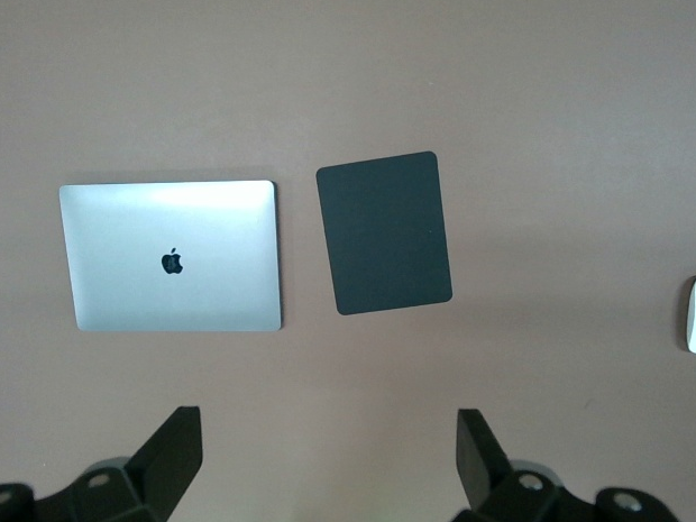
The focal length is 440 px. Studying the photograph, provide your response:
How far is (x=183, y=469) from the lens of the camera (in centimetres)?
14.0

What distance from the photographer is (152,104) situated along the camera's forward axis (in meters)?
0.59

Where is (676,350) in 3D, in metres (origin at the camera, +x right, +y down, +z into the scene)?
(0.469, 0.128, 0.606)

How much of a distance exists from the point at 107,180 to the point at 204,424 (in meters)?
0.39

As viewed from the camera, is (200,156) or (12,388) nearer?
(200,156)

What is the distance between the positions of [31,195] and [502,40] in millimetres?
678

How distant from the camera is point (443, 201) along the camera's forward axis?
59.0 centimetres

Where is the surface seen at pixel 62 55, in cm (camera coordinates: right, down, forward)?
(-38.3, -27.6, 59.0)

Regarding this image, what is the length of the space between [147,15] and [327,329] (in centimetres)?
48.5

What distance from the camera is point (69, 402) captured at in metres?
0.67

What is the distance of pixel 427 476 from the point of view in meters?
0.66

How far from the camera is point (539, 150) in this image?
57.4cm

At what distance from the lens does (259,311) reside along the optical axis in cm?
62.2

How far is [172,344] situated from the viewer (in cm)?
64.4

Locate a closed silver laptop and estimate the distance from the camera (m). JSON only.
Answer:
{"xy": [171, 256], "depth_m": 0.616}

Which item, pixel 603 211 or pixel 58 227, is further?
pixel 58 227

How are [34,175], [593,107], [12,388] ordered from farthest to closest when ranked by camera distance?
[12,388] → [34,175] → [593,107]

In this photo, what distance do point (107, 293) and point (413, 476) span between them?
531 mm
